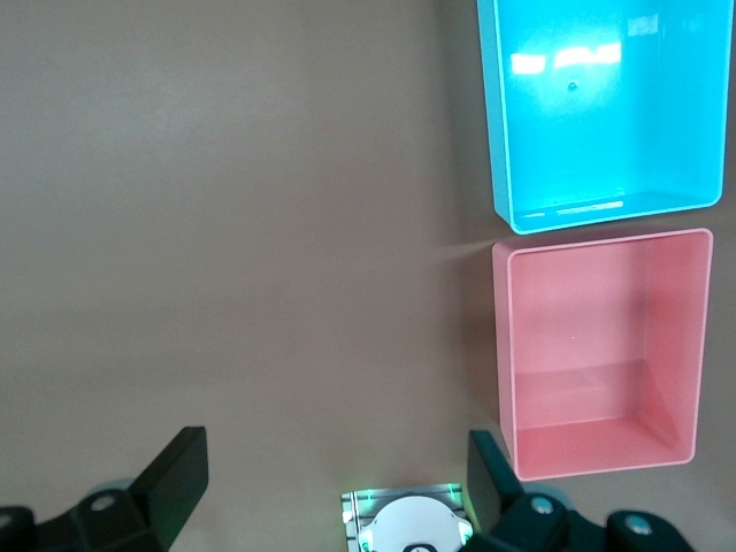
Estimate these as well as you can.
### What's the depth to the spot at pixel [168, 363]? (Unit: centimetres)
65.7 centimetres

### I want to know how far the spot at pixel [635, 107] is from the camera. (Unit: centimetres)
56.9 centimetres

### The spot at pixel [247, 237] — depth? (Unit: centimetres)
60.9 centimetres

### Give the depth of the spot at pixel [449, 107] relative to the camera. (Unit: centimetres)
56.9 centimetres

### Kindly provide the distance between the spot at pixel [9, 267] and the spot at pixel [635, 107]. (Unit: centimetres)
87.2 centimetres

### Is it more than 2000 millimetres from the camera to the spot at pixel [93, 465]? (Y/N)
N

